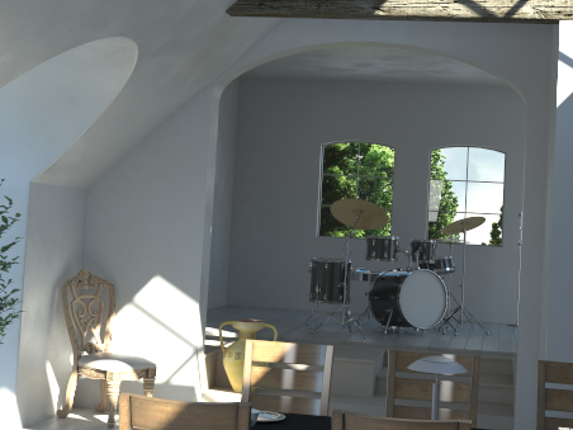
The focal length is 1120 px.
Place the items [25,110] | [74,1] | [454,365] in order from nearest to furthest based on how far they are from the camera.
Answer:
[454,365]
[74,1]
[25,110]

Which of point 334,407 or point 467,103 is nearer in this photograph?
point 334,407

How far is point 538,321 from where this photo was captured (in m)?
8.78

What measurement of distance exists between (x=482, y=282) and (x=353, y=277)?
2.05 m

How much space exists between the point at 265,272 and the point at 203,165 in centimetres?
529

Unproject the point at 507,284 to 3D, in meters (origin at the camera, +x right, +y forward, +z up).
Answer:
(2.73, 13.89, -0.86)

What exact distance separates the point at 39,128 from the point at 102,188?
4.31 feet

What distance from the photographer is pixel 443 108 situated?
14.1 m

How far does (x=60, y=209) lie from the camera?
891cm

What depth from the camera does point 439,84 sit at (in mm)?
14078

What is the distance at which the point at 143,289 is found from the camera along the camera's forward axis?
9376mm

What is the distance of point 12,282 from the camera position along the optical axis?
7762mm

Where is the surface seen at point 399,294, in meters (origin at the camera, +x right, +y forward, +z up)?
(1.17, 11.64, -0.82)

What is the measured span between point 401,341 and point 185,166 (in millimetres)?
3063

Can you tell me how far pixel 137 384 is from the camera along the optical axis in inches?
369

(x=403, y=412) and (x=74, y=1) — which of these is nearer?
(x=403, y=412)

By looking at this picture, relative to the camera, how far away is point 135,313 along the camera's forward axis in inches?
370

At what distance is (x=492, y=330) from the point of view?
1280 centimetres

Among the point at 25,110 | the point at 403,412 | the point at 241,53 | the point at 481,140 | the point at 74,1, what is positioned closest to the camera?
the point at 403,412

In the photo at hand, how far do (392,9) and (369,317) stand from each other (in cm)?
568

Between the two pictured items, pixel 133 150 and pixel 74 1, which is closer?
pixel 74 1

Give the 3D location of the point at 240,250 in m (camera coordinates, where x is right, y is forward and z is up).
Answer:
(-0.59, 14.52, -0.45)

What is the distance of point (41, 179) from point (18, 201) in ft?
0.78
